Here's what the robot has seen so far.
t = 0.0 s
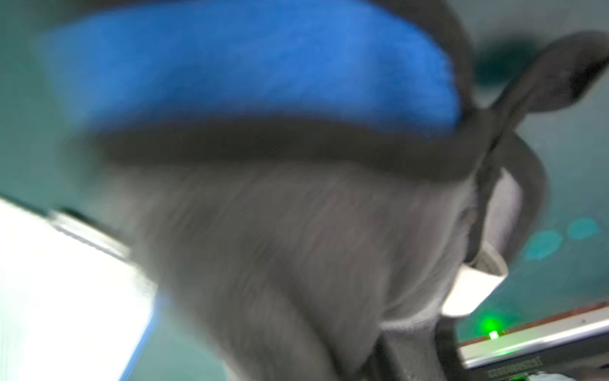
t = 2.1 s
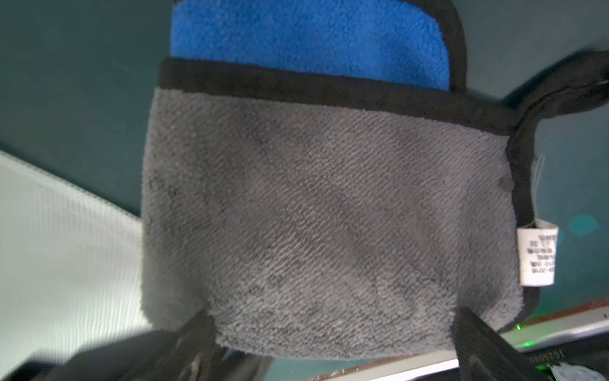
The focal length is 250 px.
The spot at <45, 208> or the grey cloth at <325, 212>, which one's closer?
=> grey cloth at <325, 212>
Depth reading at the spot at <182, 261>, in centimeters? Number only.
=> 10
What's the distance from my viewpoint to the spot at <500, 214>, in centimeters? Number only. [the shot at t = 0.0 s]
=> 10
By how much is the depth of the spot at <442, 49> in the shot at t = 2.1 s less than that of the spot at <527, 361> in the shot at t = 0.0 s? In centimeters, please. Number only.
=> 6
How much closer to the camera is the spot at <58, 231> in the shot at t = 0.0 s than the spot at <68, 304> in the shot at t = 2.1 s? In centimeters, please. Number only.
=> 10
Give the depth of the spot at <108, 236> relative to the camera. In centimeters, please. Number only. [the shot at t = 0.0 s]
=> 13
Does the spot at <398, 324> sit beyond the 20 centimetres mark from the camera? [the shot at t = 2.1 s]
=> no
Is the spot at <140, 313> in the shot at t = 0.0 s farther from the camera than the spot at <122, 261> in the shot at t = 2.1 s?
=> no
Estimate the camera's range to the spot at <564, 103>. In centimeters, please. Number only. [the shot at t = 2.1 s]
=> 10
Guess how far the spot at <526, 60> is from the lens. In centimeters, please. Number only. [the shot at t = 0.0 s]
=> 7
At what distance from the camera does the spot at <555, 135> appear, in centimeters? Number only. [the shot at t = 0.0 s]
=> 9
